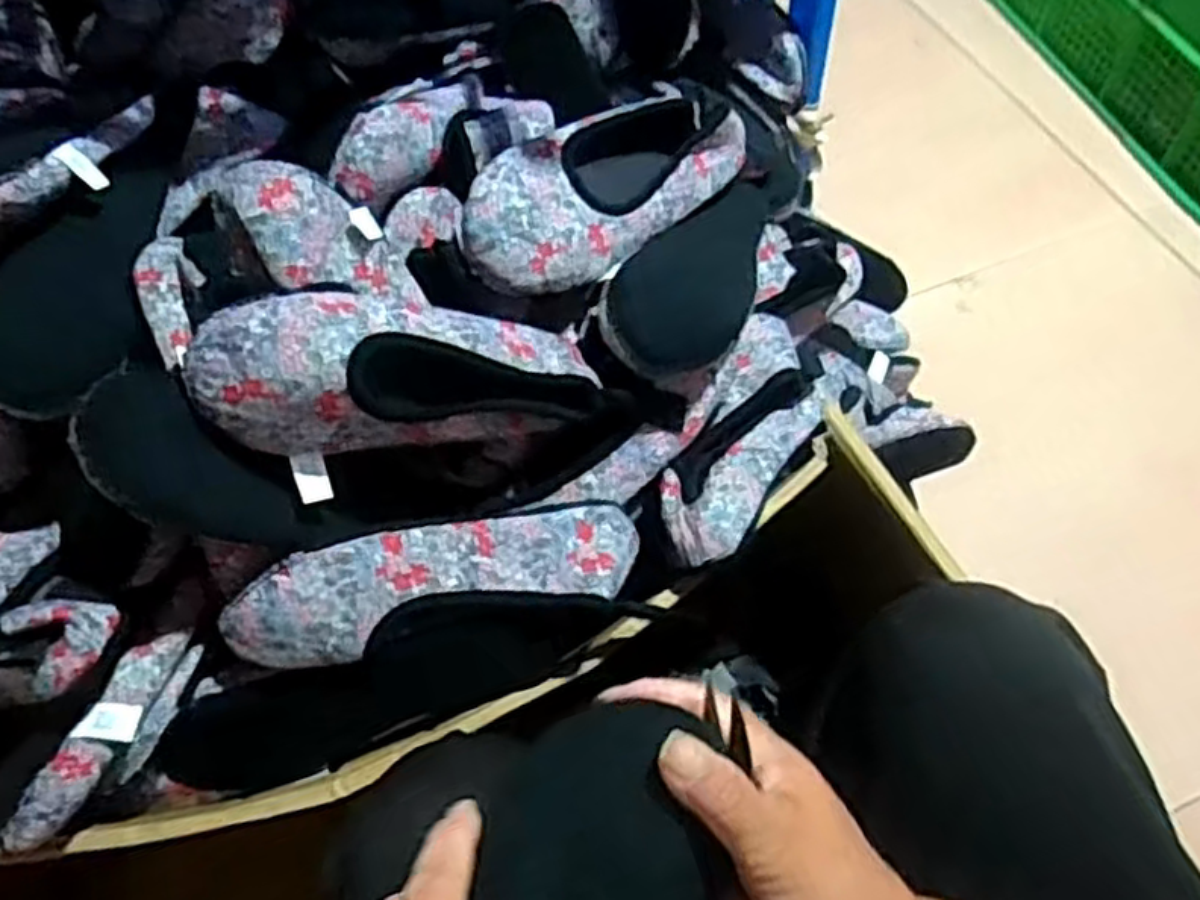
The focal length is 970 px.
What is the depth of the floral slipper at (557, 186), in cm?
70.6
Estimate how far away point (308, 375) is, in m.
0.57
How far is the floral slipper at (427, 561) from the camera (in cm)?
59.7
